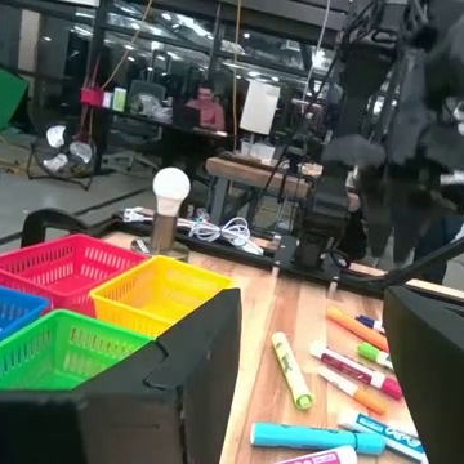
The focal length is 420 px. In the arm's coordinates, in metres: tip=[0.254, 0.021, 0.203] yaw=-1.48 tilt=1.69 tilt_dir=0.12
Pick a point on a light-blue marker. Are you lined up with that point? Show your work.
Light-blue marker: pixel (299, 437)
Where the gripper would land if it went straight down: below the image
Offset right in the image ≈ 0.047 m
Offset up in the image ≈ 0.207 m
Image right, in the arm's axes = (cos(yaw), sin(yaw)) = (cos(-1.48), sin(-1.48)) = (0.091, -0.996)
Image up, in the arm's axes = (-sin(yaw), cos(yaw)) = (0.996, 0.091)
Move = offset right · image right + offset up · image up = 0.047 · (0.091, -0.996) + 0.207 · (0.996, 0.091) = (0.210, -0.028) m
New position = tip + move = (0.254, 0.021) + (0.210, -0.028) = (0.464, -0.007) m
Length of the move = √(0.210² + (-0.028)²) = 0.212 m
Lined up (within 0.02 m)? 0.212 ≥ 0.02, so no
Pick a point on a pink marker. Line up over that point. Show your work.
Pink marker: pixel (322, 353)
Where the gripper would land if it went straight down: below the image
Offset right in the image ≈ 0.082 m
Offset up in the image ≈ 0.362 m
Image right, in the arm's axes = (cos(yaw), sin(yaw)) = (cos(-1.48), sin(-1.48)) = (0.091, -0.996)
Image up, in the arm's axes = (-sin(yaw), cos(yaw)) = (0.996, 0.091)
Move = offset right · image right + offset up · image up = 0.082 · (0.091, -0.996) + 0.362 · (0.996, 0.091) = (0.368, -0.049) m
New position = tip + move = (0.254, 0.021) + (0.368, -0.049) = (0.622, -0.028) m
Length of the move = √(0.368² + (-0.049)²) = 0.371 m
Already lined up (within 0.02 m)? 0.371 ≥ 0.02, so no
